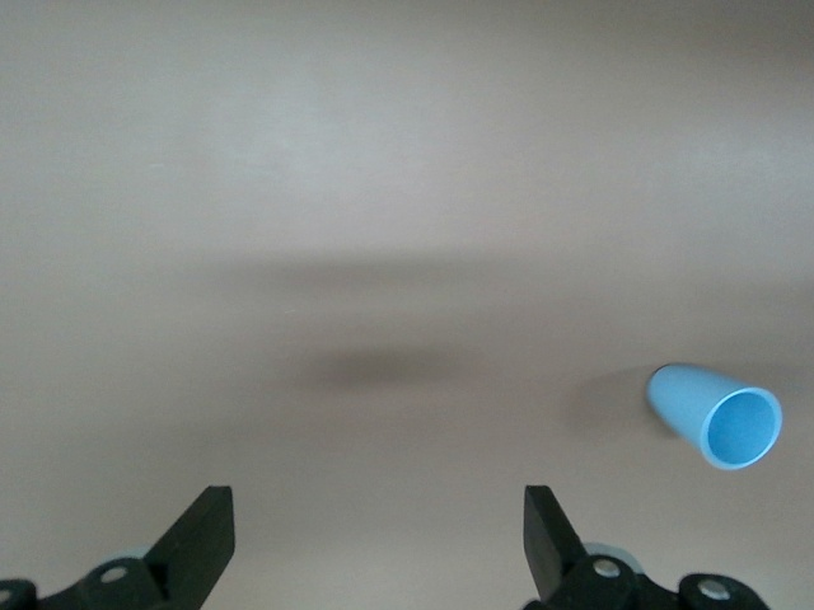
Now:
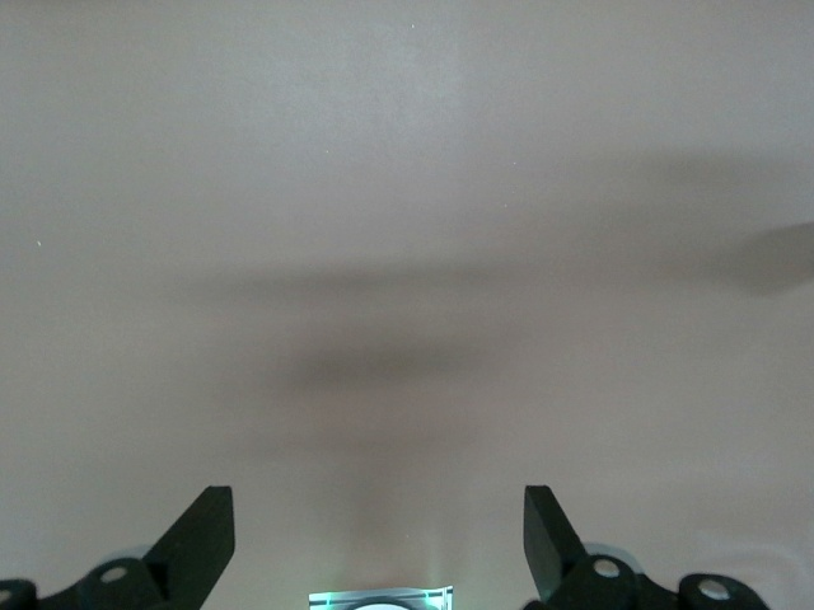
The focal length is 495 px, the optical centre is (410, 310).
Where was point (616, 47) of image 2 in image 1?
[392, 200]
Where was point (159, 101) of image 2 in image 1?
out of view
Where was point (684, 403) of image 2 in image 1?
[509, 558]
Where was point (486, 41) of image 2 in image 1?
[243, 193]
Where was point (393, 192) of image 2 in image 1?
[149, 350]
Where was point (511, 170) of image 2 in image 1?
[286, 326]
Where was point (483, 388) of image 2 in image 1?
[277, 551]
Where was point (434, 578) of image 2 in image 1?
out of view
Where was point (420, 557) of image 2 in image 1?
out of view
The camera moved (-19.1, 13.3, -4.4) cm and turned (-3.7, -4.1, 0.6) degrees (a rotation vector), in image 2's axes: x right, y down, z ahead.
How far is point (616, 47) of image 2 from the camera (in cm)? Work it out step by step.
In image 1: (392, 200)
Lens distortion: small
Without the rotation = (392, 200) rotated by (3.7, 4.1, -0.6) degrees = (426, 166)
Disparity in x = 426 − 616 = -190 px
Pixels from centre = 426 − 410 = 16 px
Depth = (focal length × move right − pixels from centre × move ahead) / disparity = (495 × (-19.1) − 16 × (-4.4)) / (-190) = (-9454.5 − (-70.4)) / (-190) = -9384.1 / (-190) = 49.4 cm
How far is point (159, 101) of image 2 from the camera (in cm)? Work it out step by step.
In image 1: out of view, so can't triangulate
Depth ≈ 47.1 cm
